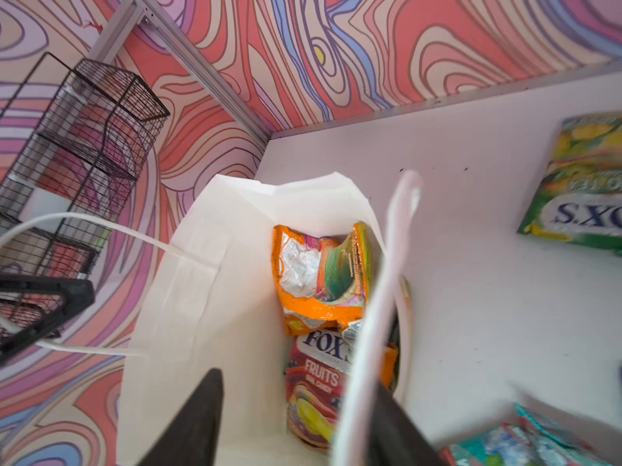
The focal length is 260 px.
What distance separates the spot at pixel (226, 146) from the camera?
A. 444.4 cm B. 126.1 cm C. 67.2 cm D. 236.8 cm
C

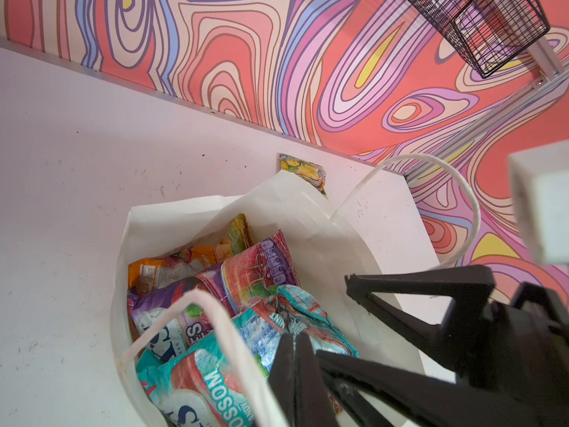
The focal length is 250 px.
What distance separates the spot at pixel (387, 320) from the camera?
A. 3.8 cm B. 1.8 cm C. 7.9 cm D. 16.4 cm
D

